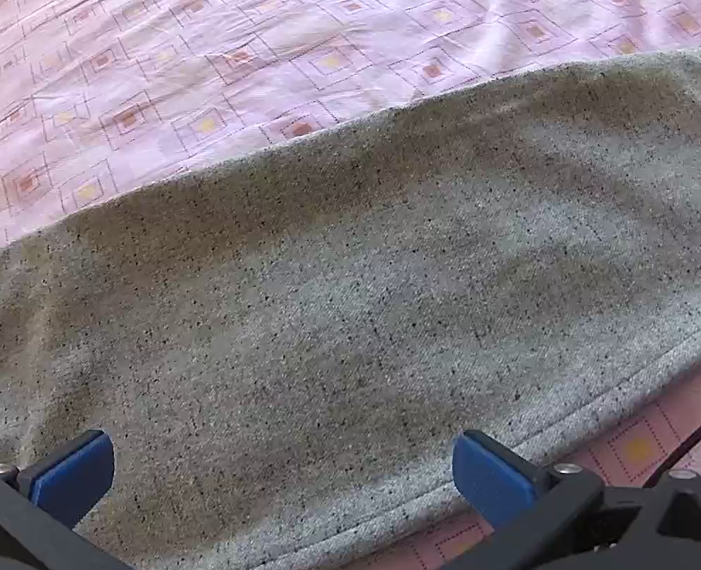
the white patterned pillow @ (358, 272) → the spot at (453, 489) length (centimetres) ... not in the image
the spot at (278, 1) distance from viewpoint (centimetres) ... 33.5
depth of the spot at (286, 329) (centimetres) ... 21.9
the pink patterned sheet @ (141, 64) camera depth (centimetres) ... 33.1
